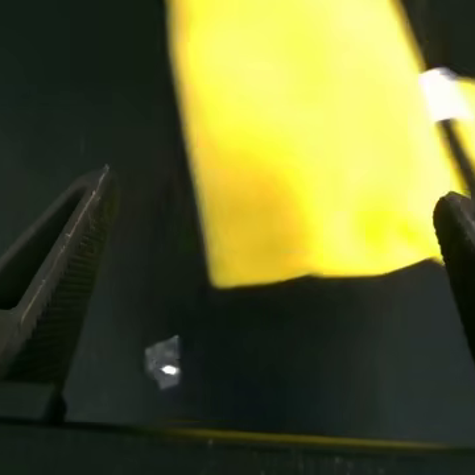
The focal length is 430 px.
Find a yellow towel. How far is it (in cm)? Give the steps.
Pixel: (325, 170)
Edge pixels: (189, 151), (427, 111)
Span in the image = √((427 - 189)² + (151 - 111)²) = 241 px
Actual span ≈ 11.6 cm
Depth = focal length × actual span / span in the image = 430 × 11.6 / 241 = 20.7 cm
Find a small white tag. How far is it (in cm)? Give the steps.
Pixel: (442, 93)
Edge pixels: (435, 69), (451, 118)
Span in the image = √((451 - 435)² + (118 - 69)²) = 52 px
Actual span ≈ 2.6 cm
Depth = focal length × actual span / span in the image = 430 × 2.6 / 52 = 21.5 cm
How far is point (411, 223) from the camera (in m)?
0.201
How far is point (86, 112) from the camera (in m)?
0.203
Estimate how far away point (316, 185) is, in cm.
20.2
